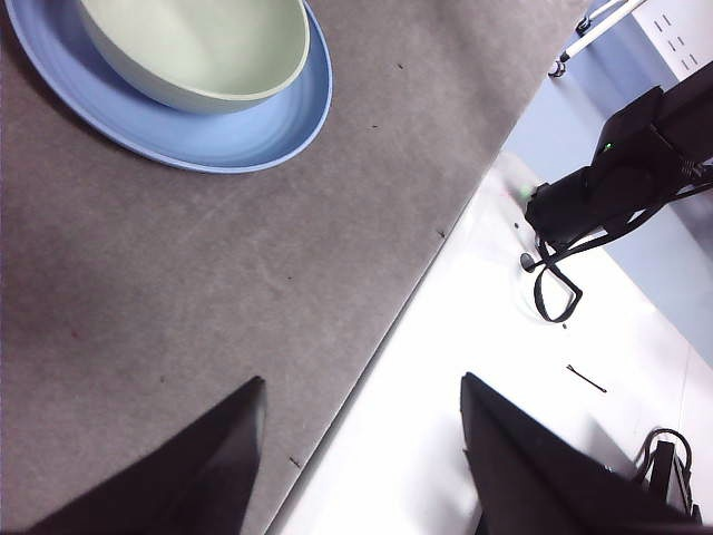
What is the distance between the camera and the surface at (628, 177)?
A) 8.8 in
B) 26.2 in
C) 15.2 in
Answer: C
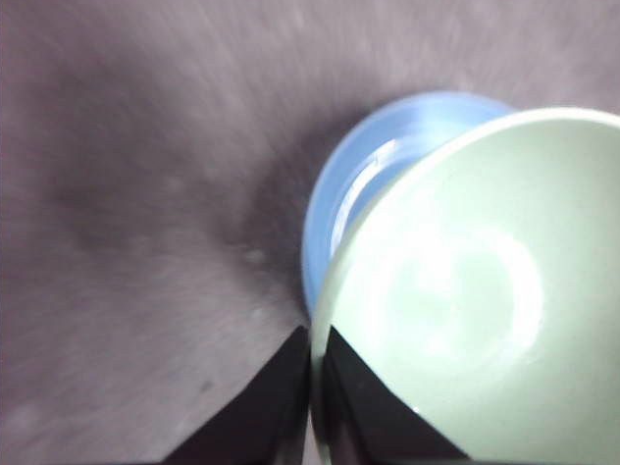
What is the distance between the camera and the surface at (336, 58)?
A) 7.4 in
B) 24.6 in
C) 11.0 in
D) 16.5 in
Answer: C
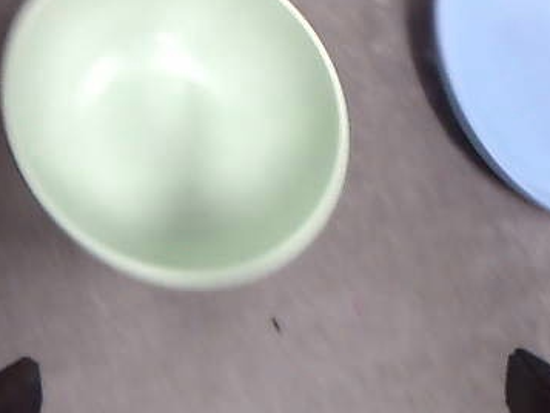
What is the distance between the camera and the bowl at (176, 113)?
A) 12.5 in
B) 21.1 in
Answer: A
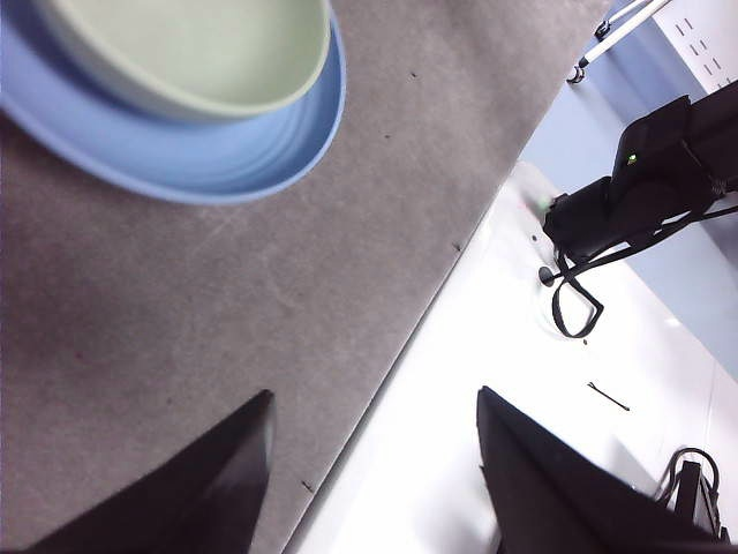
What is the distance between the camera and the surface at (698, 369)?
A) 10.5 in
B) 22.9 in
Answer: B
